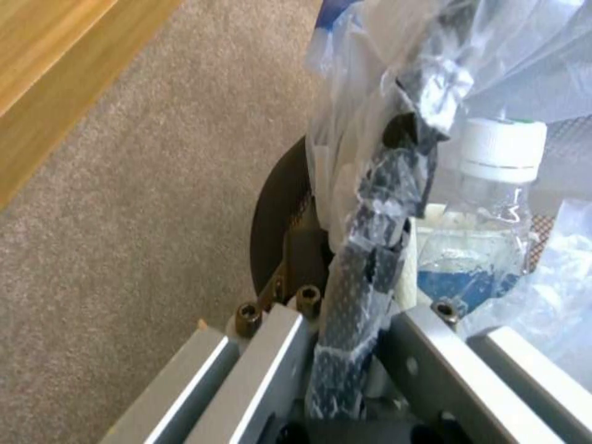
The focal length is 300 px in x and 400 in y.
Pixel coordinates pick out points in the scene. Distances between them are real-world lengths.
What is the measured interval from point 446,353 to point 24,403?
0.389m

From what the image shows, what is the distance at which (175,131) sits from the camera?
1.368ft

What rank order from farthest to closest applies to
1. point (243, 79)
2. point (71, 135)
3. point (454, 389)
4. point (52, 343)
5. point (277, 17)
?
point (277, 17) > point (243, 79) > point (71, 135) > point (52, 343) > point (454, 389)

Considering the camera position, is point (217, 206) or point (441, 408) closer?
point (441, 408)

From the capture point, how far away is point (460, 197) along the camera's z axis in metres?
0.195

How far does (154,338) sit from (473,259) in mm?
333

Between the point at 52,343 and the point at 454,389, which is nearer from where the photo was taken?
the point at 454,389

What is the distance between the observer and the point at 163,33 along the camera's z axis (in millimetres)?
442

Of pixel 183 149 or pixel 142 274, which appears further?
pixel 183 149

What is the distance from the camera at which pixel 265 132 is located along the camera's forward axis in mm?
475

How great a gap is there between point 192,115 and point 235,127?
64 millimetres

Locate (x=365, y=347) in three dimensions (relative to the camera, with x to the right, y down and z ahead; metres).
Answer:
(0.022, 0.029, 0.094)

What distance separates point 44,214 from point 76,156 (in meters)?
0.062

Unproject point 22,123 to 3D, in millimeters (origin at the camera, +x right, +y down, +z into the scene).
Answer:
(-263, -74, 286)

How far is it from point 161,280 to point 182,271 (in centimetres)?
2.6

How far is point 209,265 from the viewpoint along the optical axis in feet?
1.295

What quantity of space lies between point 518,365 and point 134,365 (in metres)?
0.364

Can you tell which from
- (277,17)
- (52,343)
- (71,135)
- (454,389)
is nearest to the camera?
(454,389)

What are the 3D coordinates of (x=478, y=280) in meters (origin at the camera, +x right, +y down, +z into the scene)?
(0.121, 0.027, 0.195)

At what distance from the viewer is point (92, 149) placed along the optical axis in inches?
14.53

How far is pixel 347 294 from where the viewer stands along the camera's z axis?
9.2cm

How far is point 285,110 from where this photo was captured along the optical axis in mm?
501

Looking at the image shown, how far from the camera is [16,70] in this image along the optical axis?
27.0 cm
